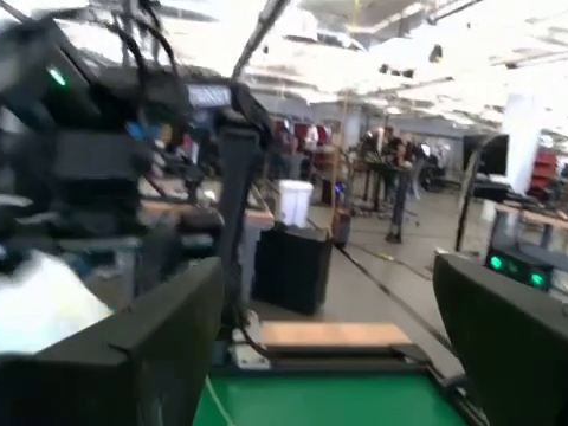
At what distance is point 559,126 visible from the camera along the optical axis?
4.448 metres

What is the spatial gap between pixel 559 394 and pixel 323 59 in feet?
17.577

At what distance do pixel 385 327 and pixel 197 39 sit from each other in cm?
466.4

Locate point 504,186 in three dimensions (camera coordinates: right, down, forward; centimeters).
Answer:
(201.7, -24.4, 345.5)

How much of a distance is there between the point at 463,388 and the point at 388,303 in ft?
8.432

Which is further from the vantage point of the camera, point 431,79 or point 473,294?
point 431,79

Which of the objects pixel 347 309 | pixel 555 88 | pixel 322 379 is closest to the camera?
pixel 322 379

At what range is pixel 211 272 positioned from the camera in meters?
0.093

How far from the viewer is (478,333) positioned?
0.083 metres

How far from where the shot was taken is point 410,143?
5.135m

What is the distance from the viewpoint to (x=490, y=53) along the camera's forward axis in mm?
4750

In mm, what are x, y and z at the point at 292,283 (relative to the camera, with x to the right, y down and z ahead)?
(62, 497, 2707)

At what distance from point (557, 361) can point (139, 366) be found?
0.222ft

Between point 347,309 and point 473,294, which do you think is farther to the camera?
point 347,309

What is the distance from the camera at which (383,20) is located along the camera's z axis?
4.663 meters

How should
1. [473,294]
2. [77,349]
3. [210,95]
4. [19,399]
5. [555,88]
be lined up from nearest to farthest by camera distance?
[19,399]
[77,349]
[473,294]
[210,95]
[555,88]

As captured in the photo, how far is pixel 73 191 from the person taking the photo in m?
0.267

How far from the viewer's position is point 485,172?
3477mm

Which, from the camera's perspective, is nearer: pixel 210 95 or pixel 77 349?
pixel 77 349

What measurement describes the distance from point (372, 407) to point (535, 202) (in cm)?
339.4

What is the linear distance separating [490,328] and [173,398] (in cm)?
6.6

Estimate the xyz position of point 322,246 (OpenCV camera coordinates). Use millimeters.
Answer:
(261, 229, 2603)

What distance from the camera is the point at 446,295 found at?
0.317ft
